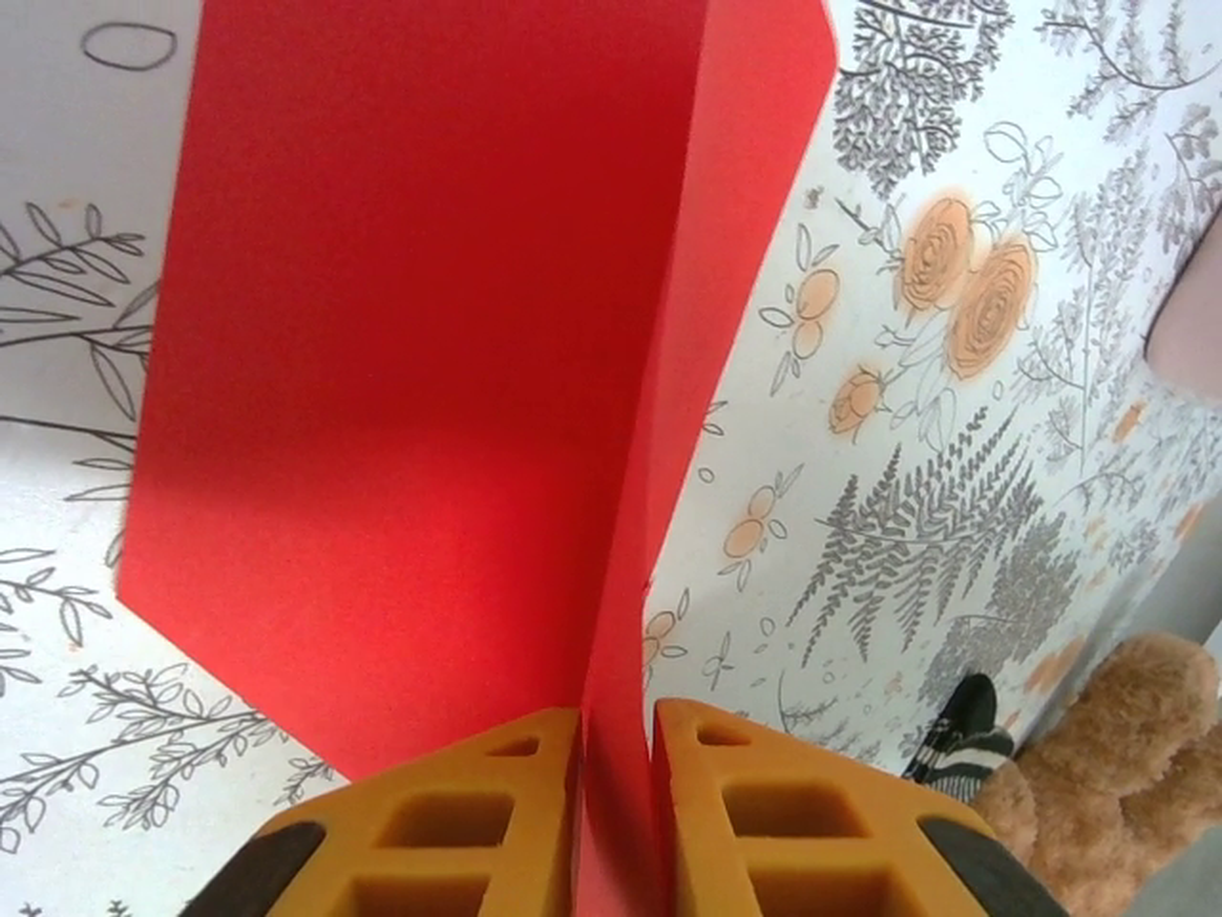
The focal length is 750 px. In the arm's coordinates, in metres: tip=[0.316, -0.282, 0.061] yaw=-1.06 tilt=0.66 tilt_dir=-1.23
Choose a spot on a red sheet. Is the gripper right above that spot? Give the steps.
Red sheet: at (422, 291)
Where the gripper would land: (451, 559)
Gap right in the image ≈ 0.003 m
Gap up in the image ≈ 0.044 m
Image right, in the arm's axes = (cos(yaw), sin(yaw)) = (cos(-1.06), sin(-1.06)) = (0.489, -0.872)
Image up, in the arm's axes = (-sin(yaw), cos(yaw)) = (0.872, 0.489)
Move = gap right × image right + gap up × image up = 0.003 × (0.489, -0.872) + 0.044 × (0.872, 0.489) = (0.040, 0.019) m
New position = tip + move = (0.316, -0.282) + (0.040, 0.019) = (0.356, -0.263) m
Length of the move = √(0.040² + 0.019²) = 0.044 m
Lined up (within 0.02 m)? 0.044 ≥ 0.02, so no
